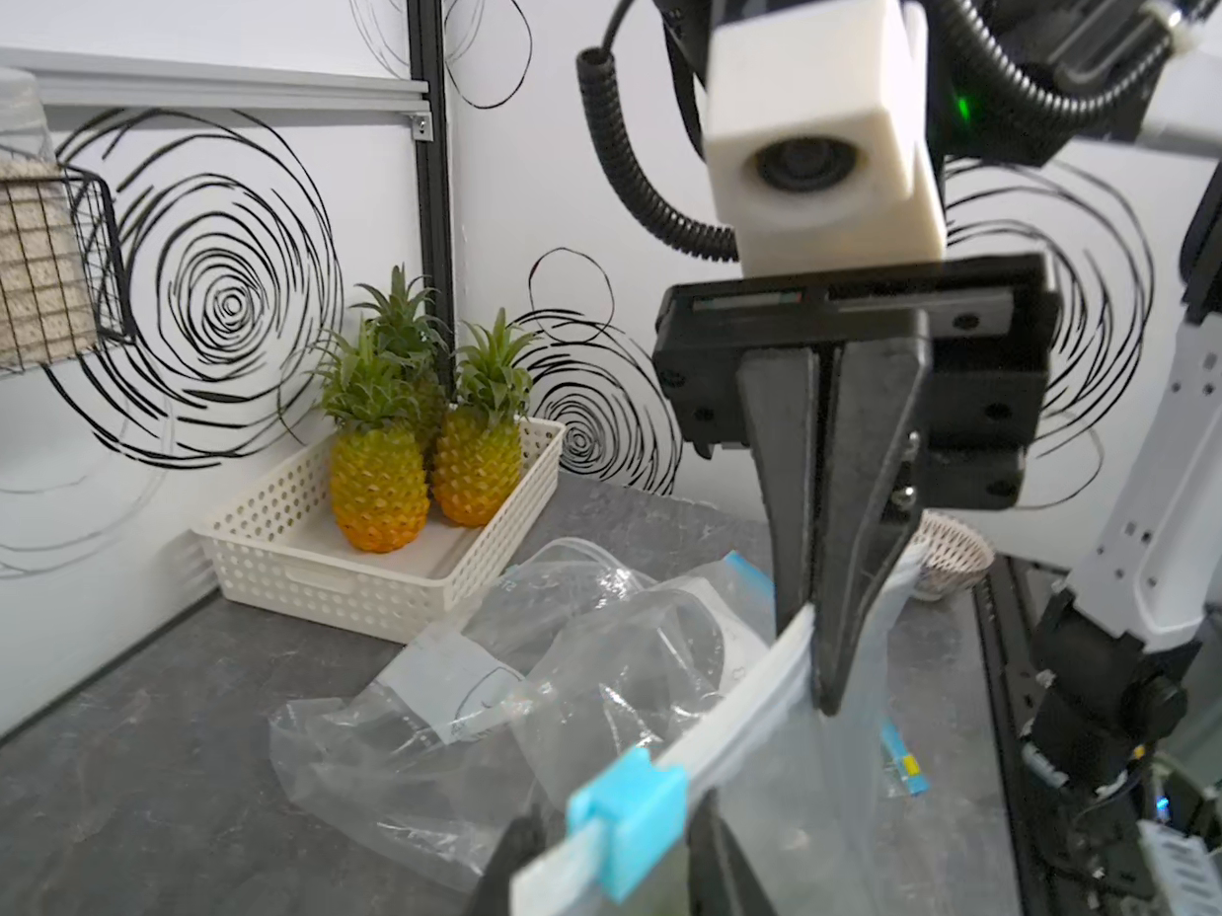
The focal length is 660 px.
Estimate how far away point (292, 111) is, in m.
0.659
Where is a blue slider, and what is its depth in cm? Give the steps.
Position in the image: (627, 819)
Endpoints: (596, 778), (664, 852)
Size in the image = √((664 − 596)² + (852 − 778)²) = 100 px
Physical size ≈ 1.2 cm
Depth = focal length × physical size / size in the image = 660 × 1.2 / 100 = 7.9 cm
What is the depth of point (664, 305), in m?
0.199
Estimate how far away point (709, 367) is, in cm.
18.6
